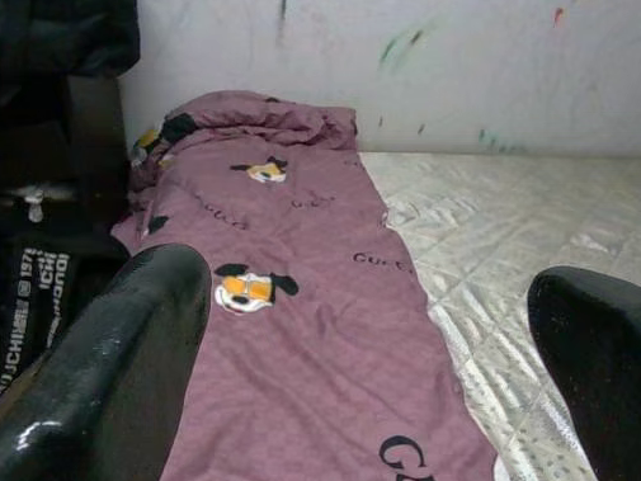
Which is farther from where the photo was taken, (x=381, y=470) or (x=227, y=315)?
(x=227, y=315)

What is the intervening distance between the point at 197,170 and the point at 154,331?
3.478ft

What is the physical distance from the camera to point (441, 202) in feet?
3.655

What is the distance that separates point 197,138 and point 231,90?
16.4 cm

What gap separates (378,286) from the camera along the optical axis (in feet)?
2.461

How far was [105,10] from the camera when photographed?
2.837 ft

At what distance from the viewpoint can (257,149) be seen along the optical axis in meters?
1.211

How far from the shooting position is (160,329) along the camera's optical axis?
7.5 centimetres

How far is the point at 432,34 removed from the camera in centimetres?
130.8

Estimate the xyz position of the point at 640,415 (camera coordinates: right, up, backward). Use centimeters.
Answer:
(4.3, -2.4, -6.7)

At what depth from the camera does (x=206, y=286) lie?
101mm

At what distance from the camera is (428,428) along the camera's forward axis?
20.02 inches

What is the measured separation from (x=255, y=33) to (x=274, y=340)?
34.15 inches

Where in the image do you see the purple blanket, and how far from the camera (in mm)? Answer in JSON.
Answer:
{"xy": [300, 326], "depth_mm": 666}

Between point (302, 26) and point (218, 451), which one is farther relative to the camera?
point (302, 26)

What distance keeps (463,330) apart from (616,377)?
0.668 m

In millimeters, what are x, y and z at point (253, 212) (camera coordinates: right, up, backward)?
(-121, 50, -938)

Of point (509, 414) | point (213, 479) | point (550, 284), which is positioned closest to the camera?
point (550, 284)
